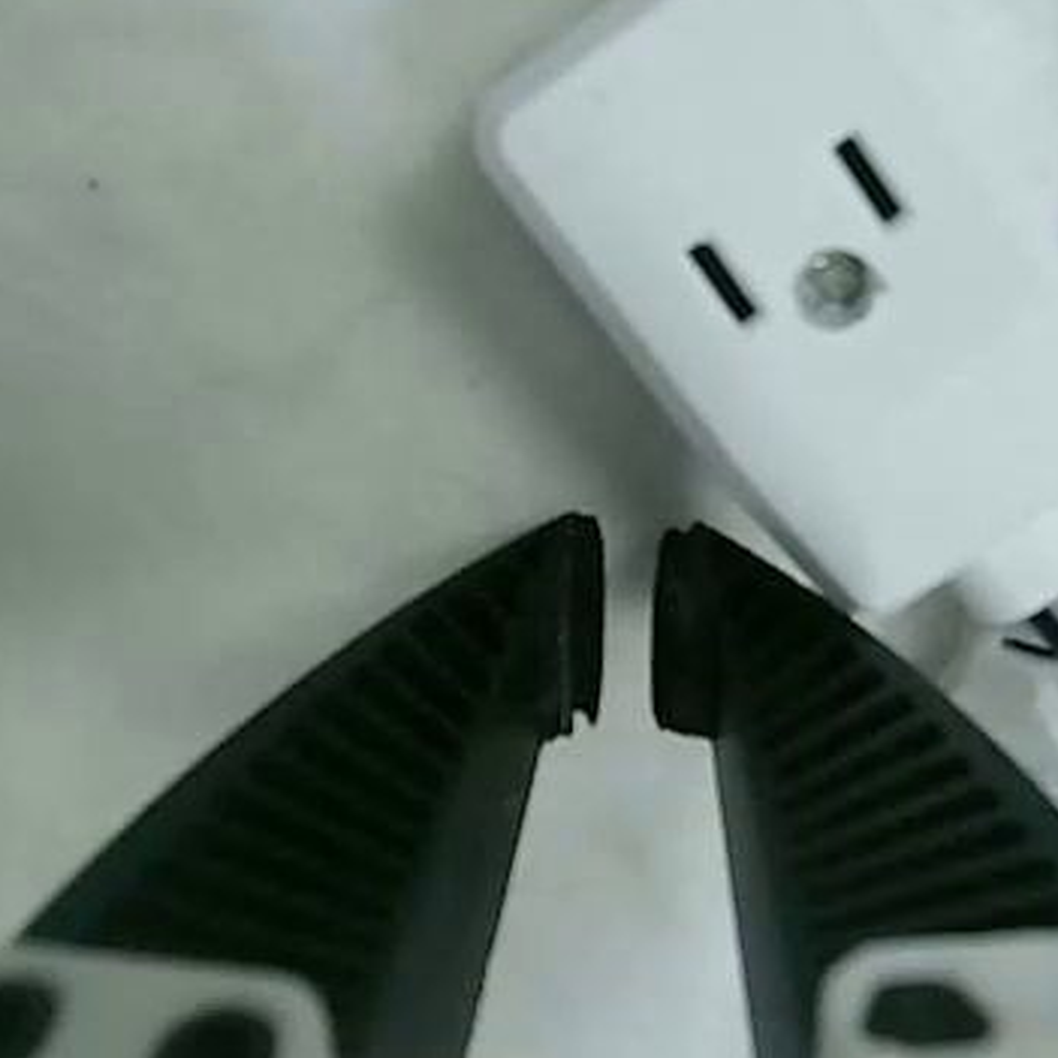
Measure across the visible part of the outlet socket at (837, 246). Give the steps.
True size ~ 3.2 cm
Edge pixels: (643, 375), (978, 155)
Size in pixels = sqrt((978 - 643)**2 + (375 - 155)**2) = 401 px
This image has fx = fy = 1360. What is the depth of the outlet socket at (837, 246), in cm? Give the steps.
Distance = focal length * true size / size in pixels = 1360 * 3.2 / 401 = 10.9 cm
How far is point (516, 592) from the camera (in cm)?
11.8
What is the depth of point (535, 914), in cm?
14.7
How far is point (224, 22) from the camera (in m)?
0.12
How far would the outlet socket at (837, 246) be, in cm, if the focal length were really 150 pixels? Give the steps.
Distance = focal length * true size / size in pixels = 150 * 3.2 / 401 = 1.2 cm
